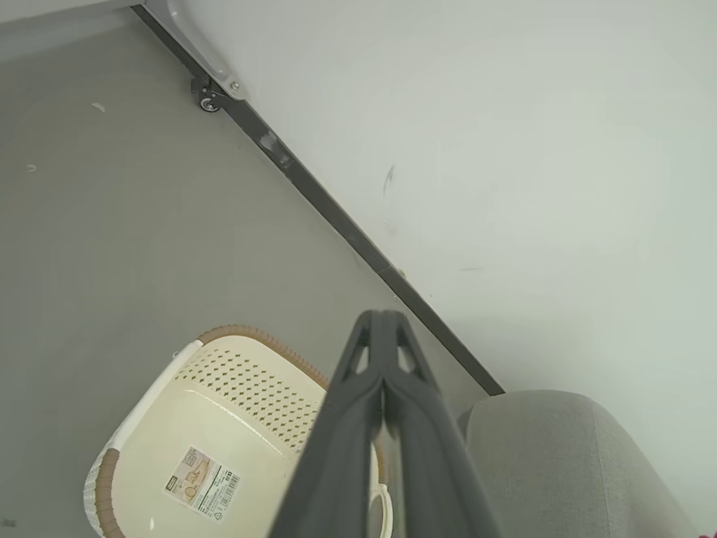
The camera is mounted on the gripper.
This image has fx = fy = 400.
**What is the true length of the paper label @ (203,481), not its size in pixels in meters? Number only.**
0.083

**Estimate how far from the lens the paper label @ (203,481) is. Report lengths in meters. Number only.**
0.485

